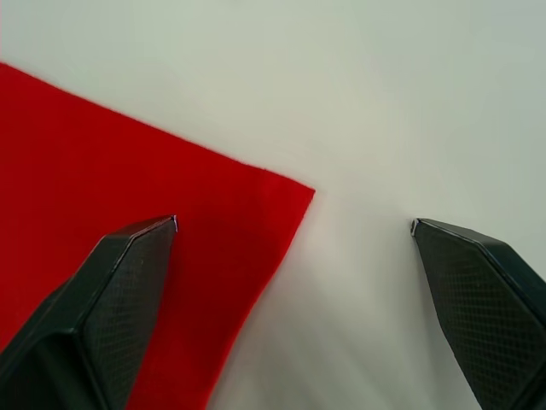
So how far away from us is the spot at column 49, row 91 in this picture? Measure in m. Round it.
0.13 m
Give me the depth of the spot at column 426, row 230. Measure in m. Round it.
0.09 m
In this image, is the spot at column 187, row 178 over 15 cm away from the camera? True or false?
false
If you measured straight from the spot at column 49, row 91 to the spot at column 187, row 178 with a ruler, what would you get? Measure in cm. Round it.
7 cm
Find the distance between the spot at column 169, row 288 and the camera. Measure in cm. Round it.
9 cm
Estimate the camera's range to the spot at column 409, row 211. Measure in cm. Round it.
10 cm
